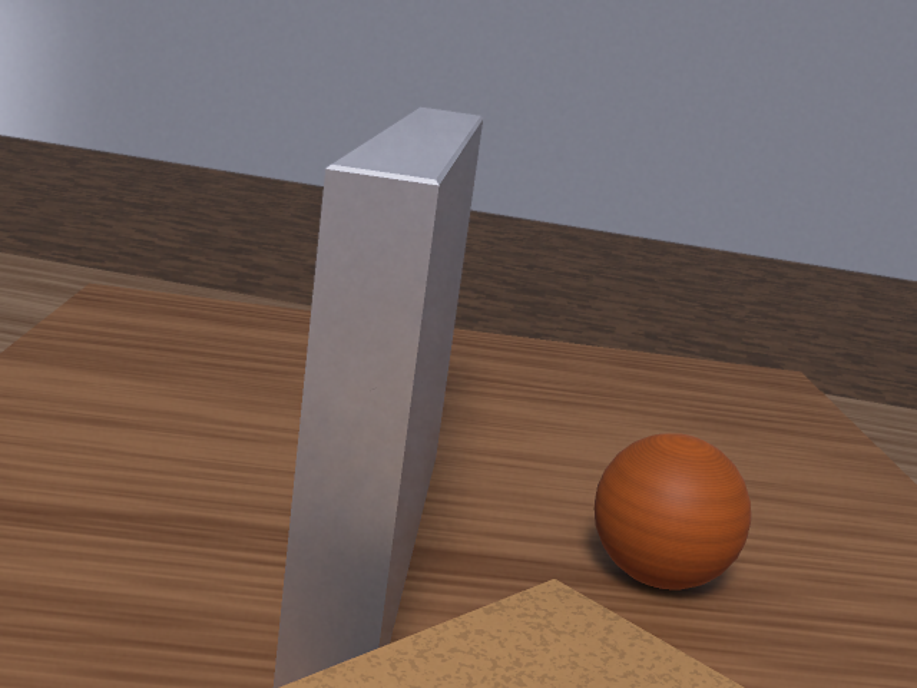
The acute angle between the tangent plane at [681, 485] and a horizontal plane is 49 degrees.
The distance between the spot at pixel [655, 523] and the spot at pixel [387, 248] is 4.9 inches.
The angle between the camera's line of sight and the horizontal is 16 degrees.
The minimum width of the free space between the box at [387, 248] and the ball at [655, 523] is 1.9 inches.
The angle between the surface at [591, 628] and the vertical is 90 degrees.
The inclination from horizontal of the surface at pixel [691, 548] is 89 degrees.
